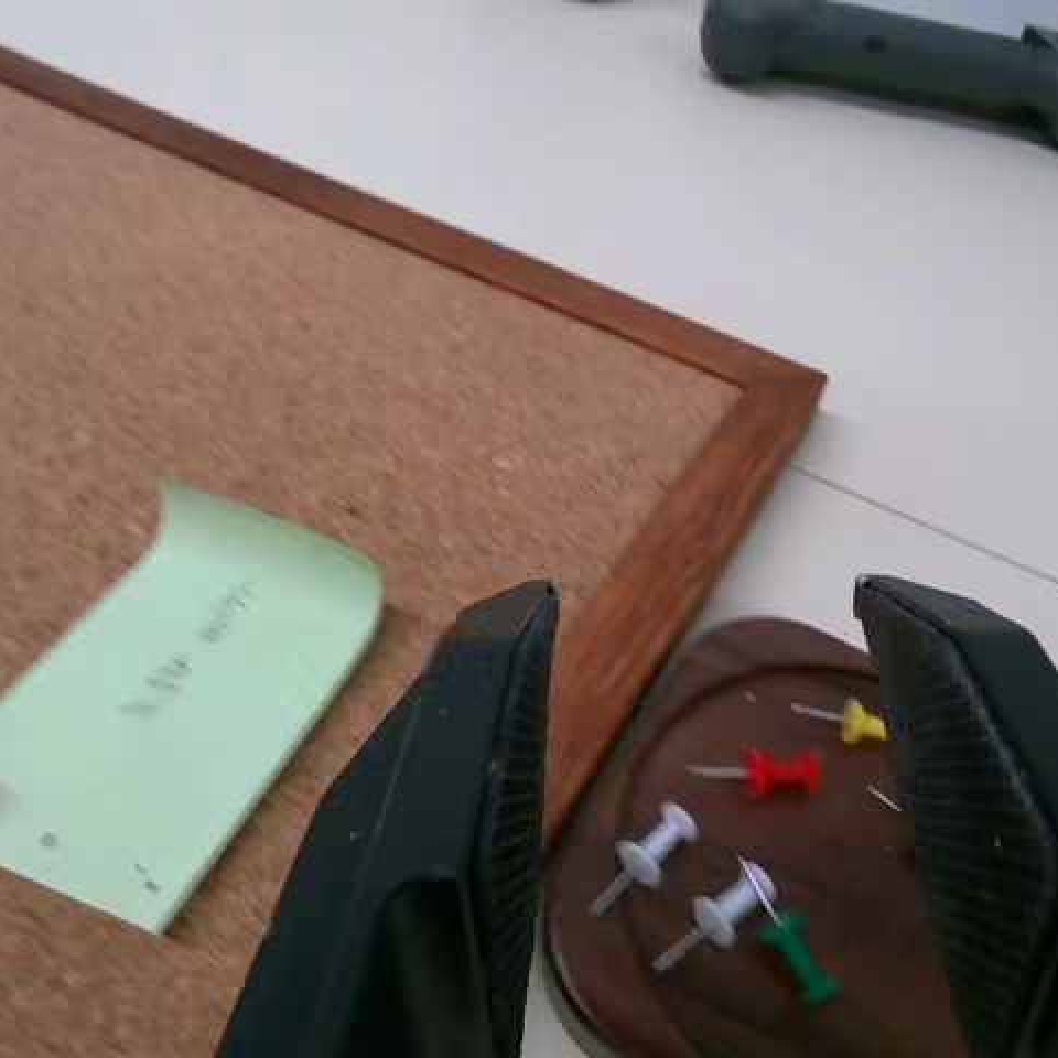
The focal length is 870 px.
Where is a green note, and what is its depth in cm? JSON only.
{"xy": [115, 770], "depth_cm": 13.8}
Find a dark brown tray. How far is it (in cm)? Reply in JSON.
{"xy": [836, 849], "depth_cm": 14.8}
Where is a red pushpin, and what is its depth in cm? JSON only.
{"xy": [761, 772], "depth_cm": 15.2}
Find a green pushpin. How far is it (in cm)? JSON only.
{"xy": [781, 935], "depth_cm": 13.5}
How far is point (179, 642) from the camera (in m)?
0.155
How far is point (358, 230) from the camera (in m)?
0.257
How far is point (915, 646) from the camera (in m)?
0.085
